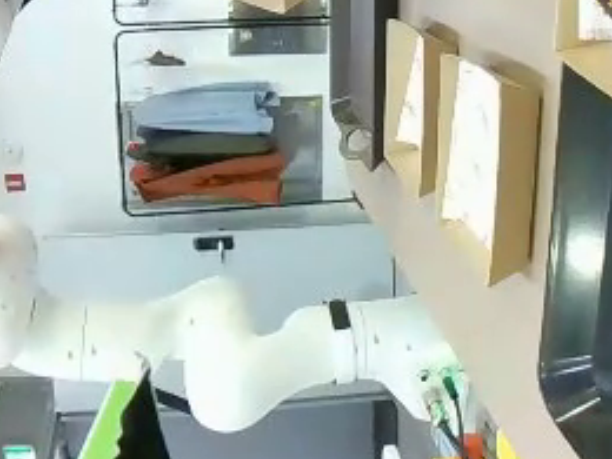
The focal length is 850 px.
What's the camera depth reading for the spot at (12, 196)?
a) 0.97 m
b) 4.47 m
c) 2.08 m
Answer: b
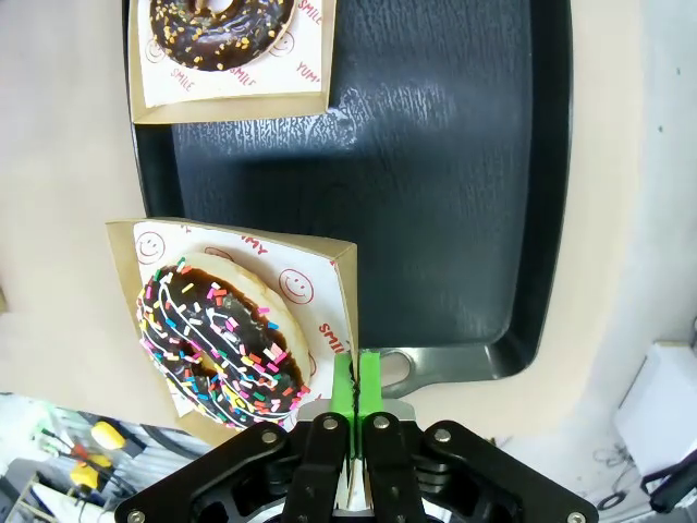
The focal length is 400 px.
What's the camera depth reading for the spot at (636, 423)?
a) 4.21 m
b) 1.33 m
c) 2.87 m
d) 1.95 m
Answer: b
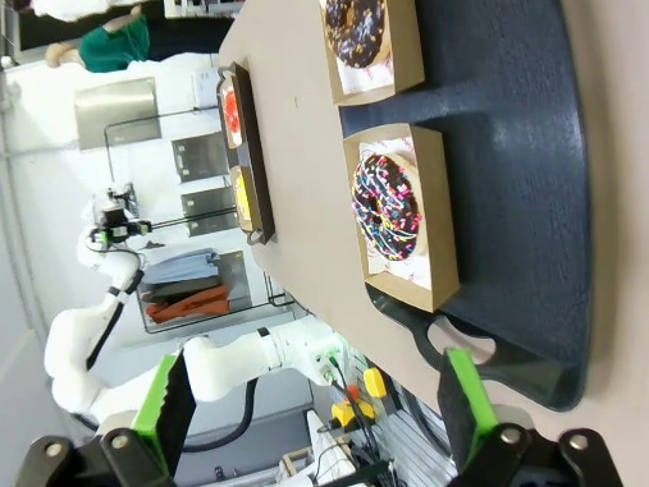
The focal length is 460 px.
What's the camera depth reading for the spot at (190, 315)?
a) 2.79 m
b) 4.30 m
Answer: b
